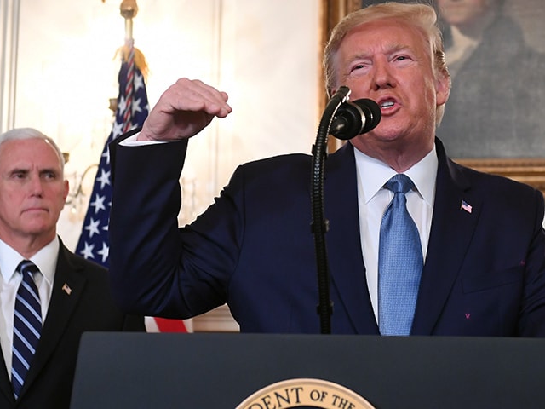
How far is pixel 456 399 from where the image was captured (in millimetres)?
1104

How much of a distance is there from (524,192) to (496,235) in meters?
0.18

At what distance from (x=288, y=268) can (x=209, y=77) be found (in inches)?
120

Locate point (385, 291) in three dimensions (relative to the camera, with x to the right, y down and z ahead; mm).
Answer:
(221, 171, 1848)

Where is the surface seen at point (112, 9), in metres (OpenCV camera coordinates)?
(-0.83, -1.01, 4.93)

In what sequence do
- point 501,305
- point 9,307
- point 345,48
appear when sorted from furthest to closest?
1. point 9,307
2. point 345,48
3. point 501,305

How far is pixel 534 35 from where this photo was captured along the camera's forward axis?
14.7 ft

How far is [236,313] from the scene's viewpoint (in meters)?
1.92

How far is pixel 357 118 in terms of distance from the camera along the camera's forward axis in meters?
1.47

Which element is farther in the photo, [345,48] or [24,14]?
[24,14]

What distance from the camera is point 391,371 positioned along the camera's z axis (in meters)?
1.11

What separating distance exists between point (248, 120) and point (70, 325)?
185cm

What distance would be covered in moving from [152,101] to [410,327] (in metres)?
3.19

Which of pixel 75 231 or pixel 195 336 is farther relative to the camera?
pixel 75 231

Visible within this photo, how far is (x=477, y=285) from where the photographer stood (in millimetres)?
1840

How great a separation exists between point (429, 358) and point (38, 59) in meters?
4.25

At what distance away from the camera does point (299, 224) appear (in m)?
1.91

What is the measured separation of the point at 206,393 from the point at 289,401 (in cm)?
10

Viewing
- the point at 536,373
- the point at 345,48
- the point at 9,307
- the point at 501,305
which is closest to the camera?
the point at 536,373

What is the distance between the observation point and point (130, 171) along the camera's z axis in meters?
1.70

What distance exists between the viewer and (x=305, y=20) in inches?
188

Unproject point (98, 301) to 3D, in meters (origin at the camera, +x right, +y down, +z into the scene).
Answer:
(-0.61, 0.34, 3.35)
